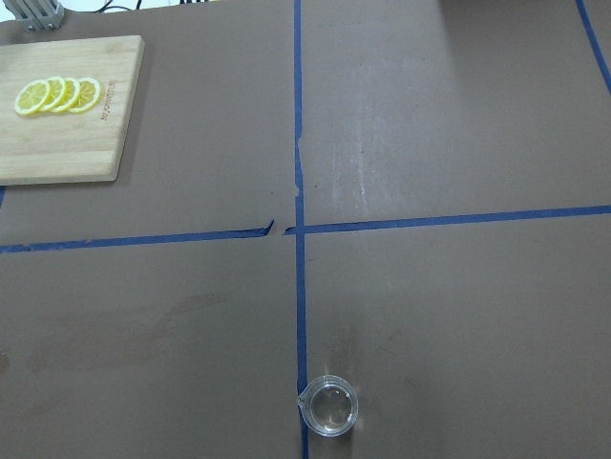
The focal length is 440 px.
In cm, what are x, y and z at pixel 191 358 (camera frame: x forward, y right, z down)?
(46.9, -12.2, 13.8)

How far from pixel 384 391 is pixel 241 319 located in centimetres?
16.7

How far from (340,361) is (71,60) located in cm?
56.9

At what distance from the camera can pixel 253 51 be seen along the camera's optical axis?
64.0 cm

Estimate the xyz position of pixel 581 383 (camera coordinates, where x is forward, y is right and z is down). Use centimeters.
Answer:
(42.4, 26.5, 15.0)

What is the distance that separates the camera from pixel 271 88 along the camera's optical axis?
0.609m

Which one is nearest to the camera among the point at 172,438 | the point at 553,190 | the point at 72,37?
the point at 172,438

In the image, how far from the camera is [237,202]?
0.541 meters

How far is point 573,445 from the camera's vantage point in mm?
404

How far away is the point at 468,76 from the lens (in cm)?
58.7

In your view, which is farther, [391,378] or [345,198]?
[345,198]

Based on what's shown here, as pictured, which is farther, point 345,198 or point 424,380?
point 345,198

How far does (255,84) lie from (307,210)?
21.2cm

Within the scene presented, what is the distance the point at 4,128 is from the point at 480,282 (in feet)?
2.113

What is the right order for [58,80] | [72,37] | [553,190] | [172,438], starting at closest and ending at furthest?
[172,438] < [553,190] < [58,80] < [72,37]

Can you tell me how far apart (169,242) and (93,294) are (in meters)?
0.103

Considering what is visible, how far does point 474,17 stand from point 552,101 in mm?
171

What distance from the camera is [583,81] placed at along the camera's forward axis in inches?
22.26

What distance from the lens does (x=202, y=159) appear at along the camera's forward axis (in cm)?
57.2

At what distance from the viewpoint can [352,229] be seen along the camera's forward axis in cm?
51.3

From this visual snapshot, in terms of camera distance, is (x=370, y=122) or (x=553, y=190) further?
(x=370, y=122)

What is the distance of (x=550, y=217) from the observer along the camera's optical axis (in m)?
0.496

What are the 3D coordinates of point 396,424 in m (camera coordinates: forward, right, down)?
(0.425, 0.087, 0.189)
